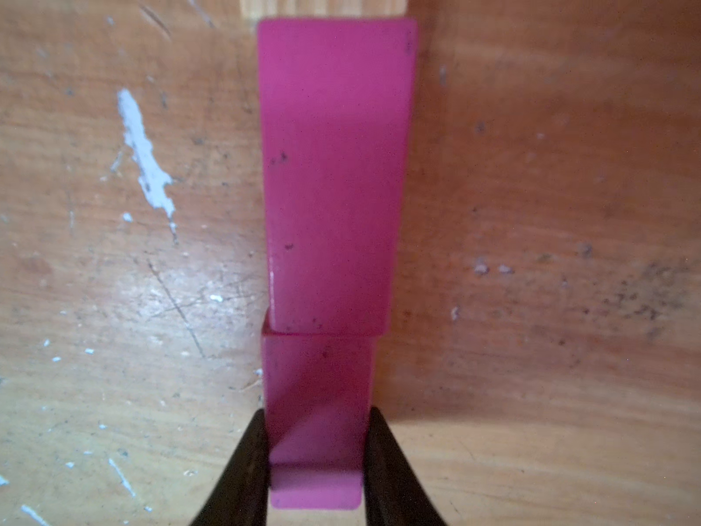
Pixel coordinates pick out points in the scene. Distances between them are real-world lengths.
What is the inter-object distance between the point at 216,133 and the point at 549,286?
0.095 meters

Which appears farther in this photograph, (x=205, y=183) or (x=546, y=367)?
(x=546, y=367)

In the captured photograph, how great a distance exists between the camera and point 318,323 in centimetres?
7.0

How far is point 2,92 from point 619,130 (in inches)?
5.70

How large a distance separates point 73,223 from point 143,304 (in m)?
0.027

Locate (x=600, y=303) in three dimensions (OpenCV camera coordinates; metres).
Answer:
(0.068, 0.011, 0.090)

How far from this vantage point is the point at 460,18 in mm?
64

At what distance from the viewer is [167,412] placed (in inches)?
3.76

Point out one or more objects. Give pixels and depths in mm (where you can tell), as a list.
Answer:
- flat magenta rectangular block [316,400]: 77 mm
- bare wood block [323,7]

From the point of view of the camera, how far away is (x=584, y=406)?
0.102 meters

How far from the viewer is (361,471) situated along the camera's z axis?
0.087 m

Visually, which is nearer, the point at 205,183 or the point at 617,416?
the point at 205,183

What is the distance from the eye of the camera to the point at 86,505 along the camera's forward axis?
110mm

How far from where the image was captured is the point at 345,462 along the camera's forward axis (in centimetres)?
8.5

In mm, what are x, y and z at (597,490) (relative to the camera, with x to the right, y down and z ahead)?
(87, 75, 116)

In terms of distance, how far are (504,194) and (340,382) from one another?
0.197 feet

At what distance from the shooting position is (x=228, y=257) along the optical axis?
78 millimetres
